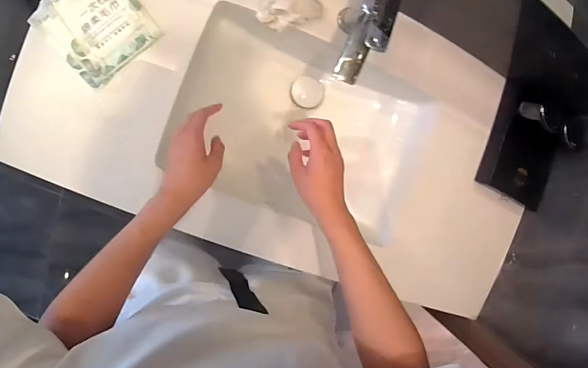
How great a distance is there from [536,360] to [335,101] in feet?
2.299

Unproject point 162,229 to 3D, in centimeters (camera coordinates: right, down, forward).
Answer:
(-16.3, 5.6, 46.9)

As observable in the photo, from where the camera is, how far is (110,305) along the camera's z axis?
1.301 feet

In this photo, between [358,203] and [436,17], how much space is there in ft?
1.336

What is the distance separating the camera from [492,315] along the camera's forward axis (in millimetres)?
805

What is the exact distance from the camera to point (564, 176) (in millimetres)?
740

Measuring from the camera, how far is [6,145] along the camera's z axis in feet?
1.882

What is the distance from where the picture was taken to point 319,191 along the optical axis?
556 mm

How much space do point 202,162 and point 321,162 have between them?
0.171m

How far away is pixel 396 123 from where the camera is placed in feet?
2.614

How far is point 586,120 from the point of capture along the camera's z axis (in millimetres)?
661

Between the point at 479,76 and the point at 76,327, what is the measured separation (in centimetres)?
85.2

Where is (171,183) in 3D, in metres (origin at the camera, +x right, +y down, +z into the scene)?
(-0.157, -0.001, 0.490)

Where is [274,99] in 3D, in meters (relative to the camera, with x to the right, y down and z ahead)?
(-0.039, -0.176, 0.812)

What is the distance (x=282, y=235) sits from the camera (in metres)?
0.718

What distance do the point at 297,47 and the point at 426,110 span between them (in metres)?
0.305

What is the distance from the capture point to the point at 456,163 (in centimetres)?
79.3
